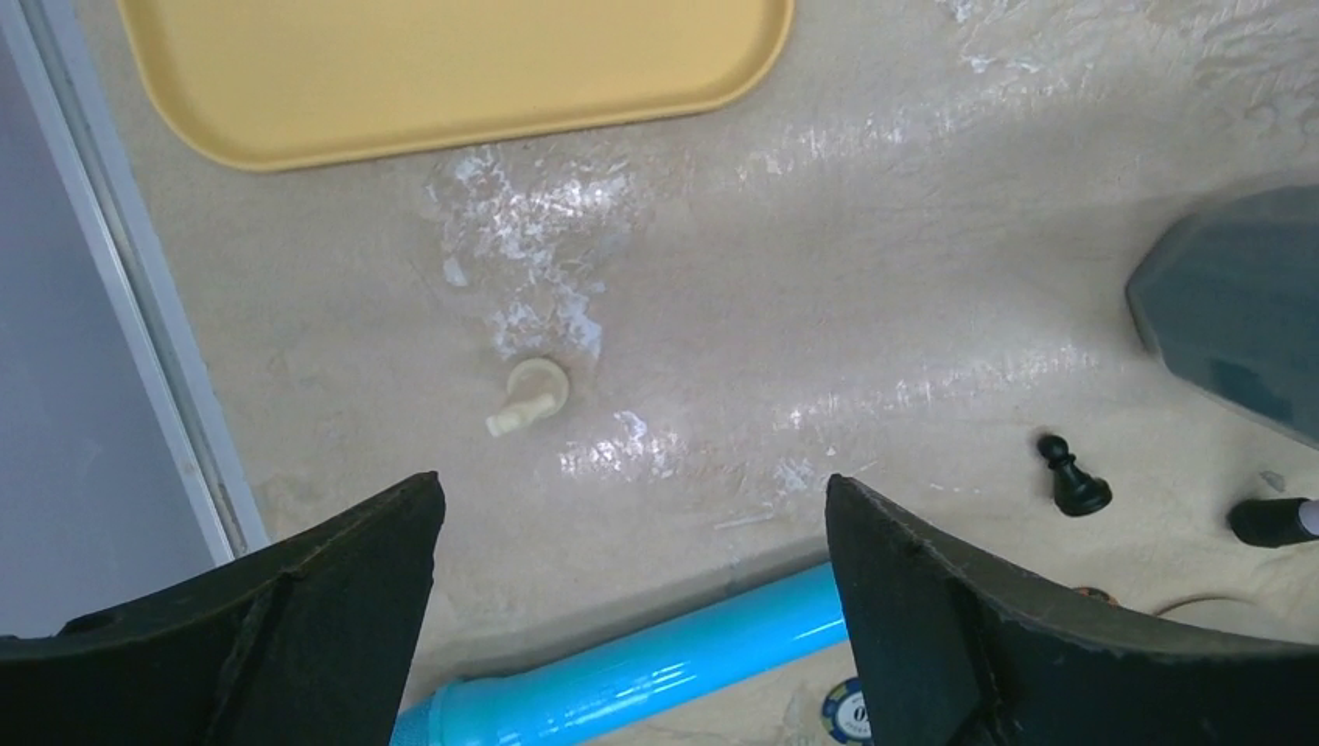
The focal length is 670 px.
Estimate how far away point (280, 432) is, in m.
0.274
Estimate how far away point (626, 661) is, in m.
0.276
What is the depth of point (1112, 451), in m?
0.279
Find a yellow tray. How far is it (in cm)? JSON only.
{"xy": [294, 84], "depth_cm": 23.4}
